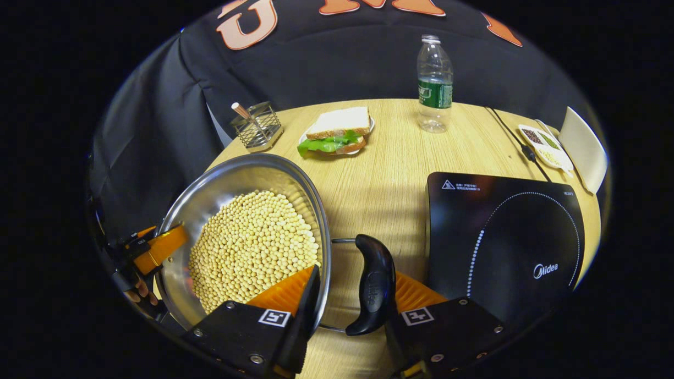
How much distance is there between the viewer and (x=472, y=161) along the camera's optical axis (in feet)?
0.737

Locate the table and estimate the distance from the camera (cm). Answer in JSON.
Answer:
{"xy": [387, 171], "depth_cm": 25.4}

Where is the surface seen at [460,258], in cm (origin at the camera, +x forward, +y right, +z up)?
(11.3, 10.2, -6.1)

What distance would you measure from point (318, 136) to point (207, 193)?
0.706 feet

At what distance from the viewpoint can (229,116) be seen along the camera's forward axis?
2.219 feet

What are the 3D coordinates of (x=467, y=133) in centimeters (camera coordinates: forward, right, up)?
(27.7, 25.6, 13.4)

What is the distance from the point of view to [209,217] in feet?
0.760

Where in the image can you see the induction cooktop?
[502, 242]

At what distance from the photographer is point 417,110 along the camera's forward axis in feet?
1.242

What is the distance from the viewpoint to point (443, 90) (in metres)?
0.227

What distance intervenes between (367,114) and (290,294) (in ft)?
1.127

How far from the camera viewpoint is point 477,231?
12.3 cm

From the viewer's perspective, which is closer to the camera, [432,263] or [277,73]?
[432,263]

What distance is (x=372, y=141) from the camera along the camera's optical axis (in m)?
0.316

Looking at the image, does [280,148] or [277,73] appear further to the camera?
[277,73]

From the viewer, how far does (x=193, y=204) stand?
21.4cm

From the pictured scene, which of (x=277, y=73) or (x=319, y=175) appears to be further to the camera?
(x=277, y=73)

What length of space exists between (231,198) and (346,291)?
0.713 feet
